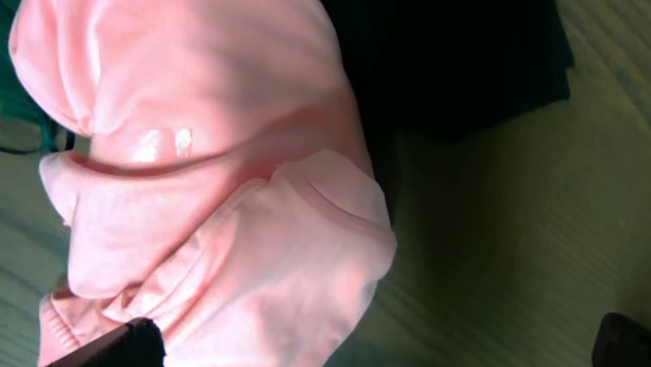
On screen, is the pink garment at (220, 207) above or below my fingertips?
above

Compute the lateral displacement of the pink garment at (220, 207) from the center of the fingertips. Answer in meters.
0.053 m left

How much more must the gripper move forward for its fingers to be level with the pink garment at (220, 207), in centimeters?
~7.4 cm

